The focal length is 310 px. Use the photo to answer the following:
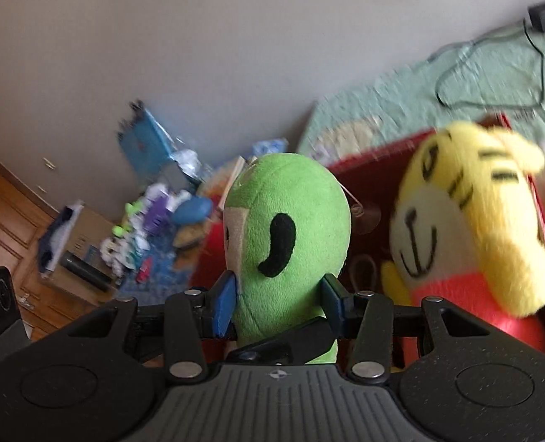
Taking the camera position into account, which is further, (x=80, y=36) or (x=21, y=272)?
(x=21, y=272)

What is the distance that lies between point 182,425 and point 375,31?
1.982 ft

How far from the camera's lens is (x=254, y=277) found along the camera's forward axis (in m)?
0.131

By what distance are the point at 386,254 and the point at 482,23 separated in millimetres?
461

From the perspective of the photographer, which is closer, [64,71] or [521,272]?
[521,272]

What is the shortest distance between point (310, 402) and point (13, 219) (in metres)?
2.694

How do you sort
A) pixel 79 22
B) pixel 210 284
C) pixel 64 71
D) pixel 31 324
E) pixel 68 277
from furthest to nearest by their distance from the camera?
pixel 31 324 → pixel 68 277 → pixel 64 71 → pixel 79 22 → pixel 210 284

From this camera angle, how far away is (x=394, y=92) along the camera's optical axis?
0.474 meters

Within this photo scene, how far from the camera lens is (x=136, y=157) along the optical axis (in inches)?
36.13

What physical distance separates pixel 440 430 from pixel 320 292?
0.095m

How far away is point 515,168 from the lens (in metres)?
0.109

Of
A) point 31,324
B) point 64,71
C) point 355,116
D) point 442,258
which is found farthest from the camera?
point 31,324

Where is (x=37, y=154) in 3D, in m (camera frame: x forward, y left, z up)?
(1.347, 1.317, 0.349)

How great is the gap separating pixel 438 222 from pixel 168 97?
795mm

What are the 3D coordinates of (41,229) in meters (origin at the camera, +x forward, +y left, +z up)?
(1.984, 1.838, -0.099)

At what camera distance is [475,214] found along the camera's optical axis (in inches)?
4.48

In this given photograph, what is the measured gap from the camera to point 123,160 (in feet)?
3.581

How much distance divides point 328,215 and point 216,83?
0.655 m

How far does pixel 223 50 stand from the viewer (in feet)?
1.970

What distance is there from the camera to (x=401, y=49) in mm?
478

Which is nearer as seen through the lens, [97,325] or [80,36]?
[97,325]

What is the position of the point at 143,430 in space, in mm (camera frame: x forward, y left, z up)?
(40, 22, -35)

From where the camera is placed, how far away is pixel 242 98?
0.701 m
